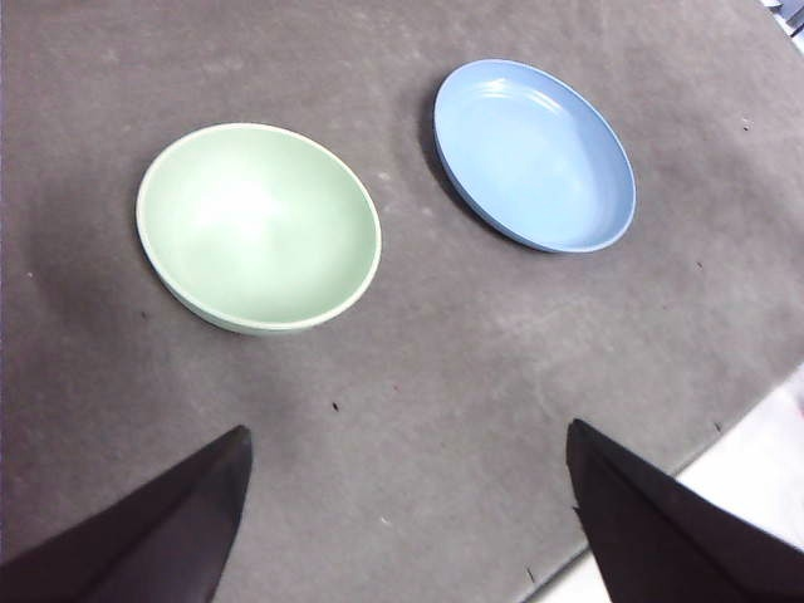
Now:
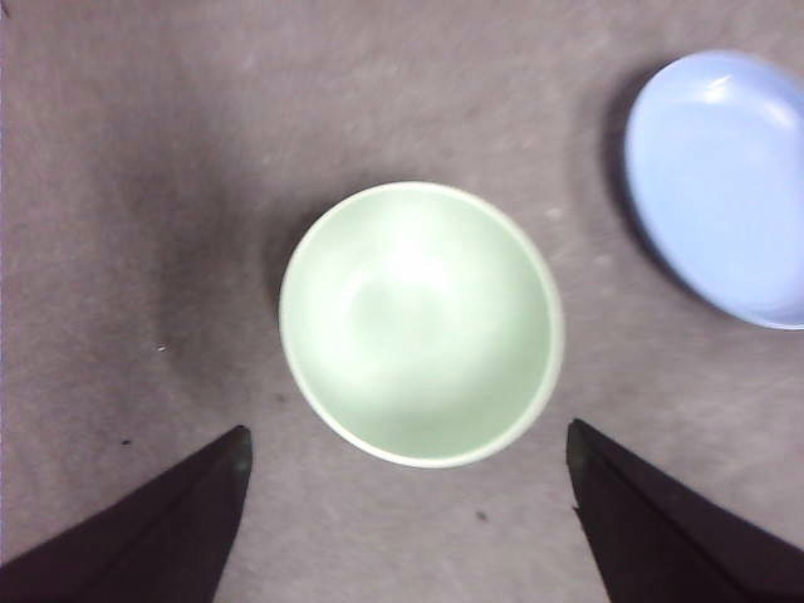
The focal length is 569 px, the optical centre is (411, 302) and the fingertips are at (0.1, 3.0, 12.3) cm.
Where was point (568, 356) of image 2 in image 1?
[402, 281]
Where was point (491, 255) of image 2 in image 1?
[324, 182]
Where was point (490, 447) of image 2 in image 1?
[325, 316]
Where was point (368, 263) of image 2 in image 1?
[216, 193]
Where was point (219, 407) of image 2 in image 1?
[87, 323]
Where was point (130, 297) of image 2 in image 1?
[0, 232]
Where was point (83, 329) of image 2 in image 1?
out of view
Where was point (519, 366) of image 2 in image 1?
[353, 268]
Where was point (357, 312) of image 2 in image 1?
[208, 237]
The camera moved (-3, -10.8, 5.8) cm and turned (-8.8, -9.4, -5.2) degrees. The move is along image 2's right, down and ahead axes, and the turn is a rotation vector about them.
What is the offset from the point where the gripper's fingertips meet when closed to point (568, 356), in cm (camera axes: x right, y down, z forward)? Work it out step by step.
Match in image 1: (402, 281)
Lens distortion: small
Without the rotation = (402, 281) rotated by (8.8, 9.4, 5.2) degrees = (503, 195)
Disparity in y = 195 - 356 = -161 px
Pixels from centre = 195 - 302 = -107 px
Depth = (focal length * move down - pixels from centre * move ahead) / disparity = (569 * (-10.8) - (-107) * 5.8) / (-161) = (-6145.2 - (-620.6)) / (-161) = -5524.6 / (-161) = 34.3 cm
Right of the camera = (x - centre x) * depth / focal length = (568 - 411) * 34.3 / 569 = 9.5 cm
Down from the camera = (y - centre y) * depth / focal length = (356 - 302) * 34.3 / 569 = 3.3 cm
Offset = (right, down, depth) - fingertips = (9.5, 3.3, 34.3) - (0.1, 3.0, 12.3) = (9.4, 0.3, 22.0) cm
Would closing now pinch that exact spot? no
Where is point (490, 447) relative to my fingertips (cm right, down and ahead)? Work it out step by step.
Match in image 1: (325, 316)
Lens distortion: small
Without the rotation = (325, 316) rotated by (8.8, 9.4, 5.2) degrees = (422, 225)
Disparity in y = 225 - 447 = -222 px
Pixels from centre = 225 - 302 = -77 px
Depth = (focal length * move down - pixels from centre * move ahead) / disparity = (569 * (-10.8) - (-77) * 5.8) / (-222) = (-6145.2 - (-446.6)) / (-222) = -5698.6 / (-222) = 25.7 cm
Right of the camera = (x - centre x) * depth / focal length = (490 - 411) * 25.7 / 569 = 3.6 cm
Down from the camera = (y - centre y) * depth / focal length = (447 - 302) * 25.7 / 569 = 6.5 cm
Offset = (right, down, depth) - fingertips = (3.6, 6.5, 25.7) - (0.1, 3.0, 12.3) = (3.5, 3.5, 13.4) cm
Would closing now pinch that exact spot? no
